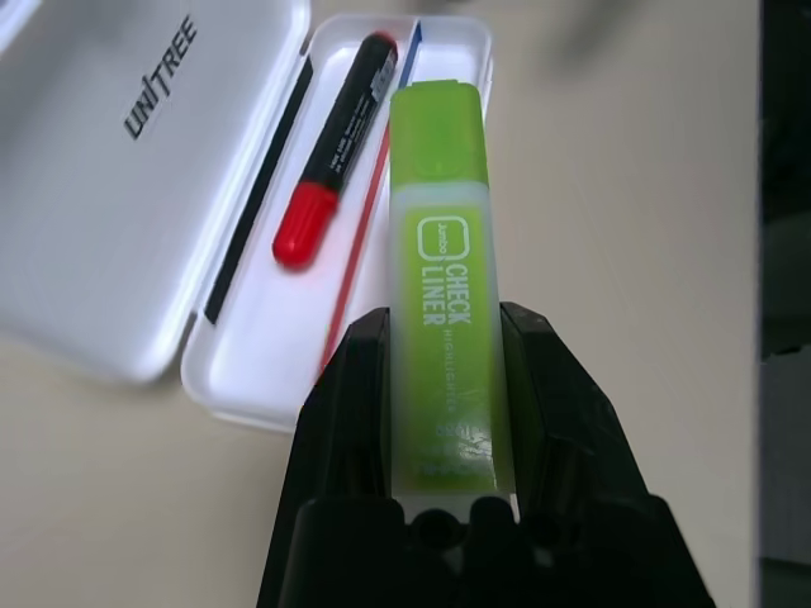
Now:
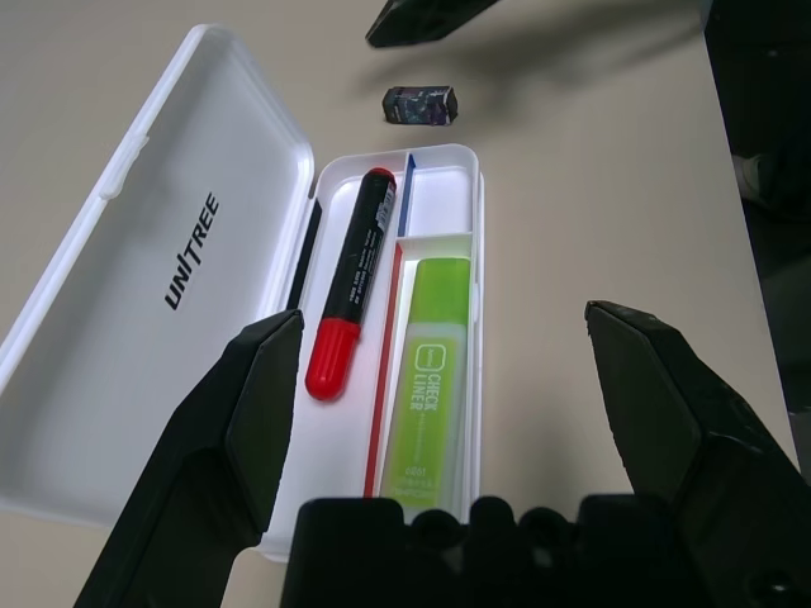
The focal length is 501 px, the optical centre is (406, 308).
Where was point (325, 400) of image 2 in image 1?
[290, 270]
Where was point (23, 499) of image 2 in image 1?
out of view
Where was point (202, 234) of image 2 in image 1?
[173, 62]
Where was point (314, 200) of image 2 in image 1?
[306, 58]
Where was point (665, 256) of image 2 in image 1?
[669, 172]
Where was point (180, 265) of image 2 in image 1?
[145, 90]
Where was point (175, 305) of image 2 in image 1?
[135, 135]
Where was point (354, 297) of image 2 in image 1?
[335, 164]
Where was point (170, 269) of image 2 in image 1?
[133, 91]
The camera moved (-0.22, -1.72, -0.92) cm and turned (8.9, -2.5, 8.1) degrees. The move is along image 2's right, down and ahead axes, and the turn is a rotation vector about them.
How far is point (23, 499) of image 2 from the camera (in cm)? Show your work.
Same point in image 1: out of view, so can't triangulate
Estimated depth ≈ 12.3 cm
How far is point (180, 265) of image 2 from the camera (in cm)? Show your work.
Same point in image 1: (145, 90)
Lens distortion: small
With the camera's turn undone = (145, 90) rotated by (-8.9, 2.5, -8.1) degrees = (163, 215)
Shift in y = 215 - 265 = -50 px
Pixels from centre = 215 - 308 = -93 px
Depth = (focal length × move down - pixels from centre × move ahead) / shift = (501 × (-1.72) - (-93) × (-0.92)) / (-50) = (-861.72 - 85.56) / (-50) = -947.28 / (-50) = 18.9 cm
